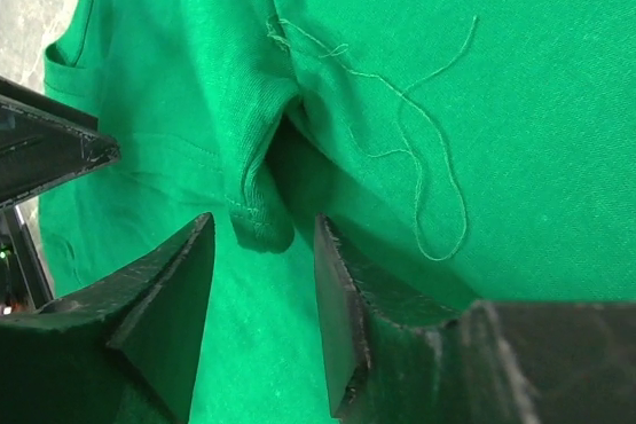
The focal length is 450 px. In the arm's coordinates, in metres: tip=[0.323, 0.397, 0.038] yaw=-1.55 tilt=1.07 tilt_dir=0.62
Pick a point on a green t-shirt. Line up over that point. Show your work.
Green t-shirt: pixel (405, 68)
Going straight down, the gripper lands at: (262, 225)
Offset right in the picture: about 0.043 m
Offset up in the picture: about 0.049 m
Picture right, in the arm's axes = (cos(yaw), sin(yaw)) = (cos(-1.55), sin(-1.55)) = (0.021, -1.000)
Picture up, in the arm's axes = (-sin(yaw), cos(yaw)) = (1.000, 0.021)
Move = offset right * picture right + offset up * picture up = 0.043 * (0.021, -1.000) + 0.049 * (1.000, 0.021) = (0.050, -0.042) m
Target = tip + move = (0.323, 0.397) + (0.050, -0.042) = (0.373, 0.355) m
Distance to move = sqrt(0.050^2 + (-0.042)^2) = 0.065 m
Lined up before moving (within 0.02 m)? 0.065 >= 0.02, so no
